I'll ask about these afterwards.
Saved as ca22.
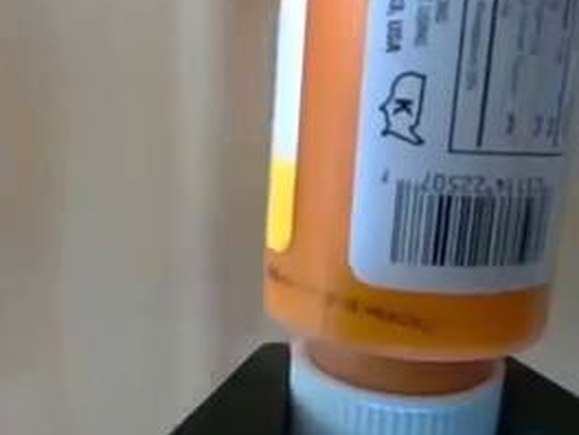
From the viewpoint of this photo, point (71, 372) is 139 millimeters away.
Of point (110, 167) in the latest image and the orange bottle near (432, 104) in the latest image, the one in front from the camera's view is the orange bottle near (432, 104) in the latest image.
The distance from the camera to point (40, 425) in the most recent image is 142 millimeters.
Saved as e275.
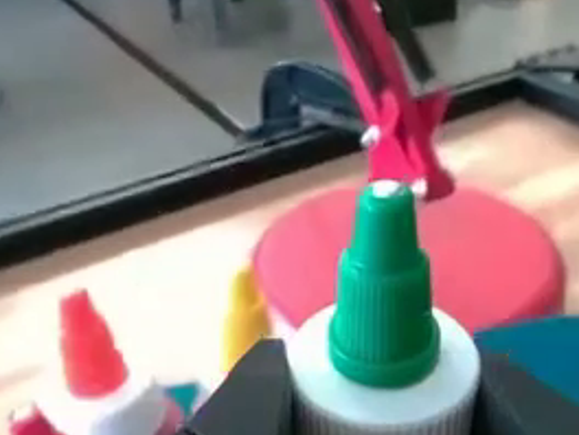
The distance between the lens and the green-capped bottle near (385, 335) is 86 millimeters.
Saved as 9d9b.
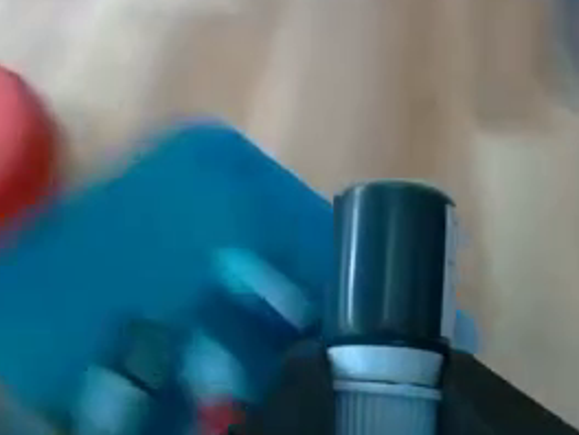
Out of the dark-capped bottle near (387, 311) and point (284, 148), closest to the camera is the dark-capped bottle near (387, 311).
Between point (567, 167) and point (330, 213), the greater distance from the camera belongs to point (567, 167).
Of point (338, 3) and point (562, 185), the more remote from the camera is point (338, 3).
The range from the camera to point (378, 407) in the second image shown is 85 millimeters.
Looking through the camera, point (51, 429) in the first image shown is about 142 millimeters away.
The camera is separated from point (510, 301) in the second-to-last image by 290 millimeters.
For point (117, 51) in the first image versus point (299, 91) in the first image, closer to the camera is point (299, 91) in the first image.
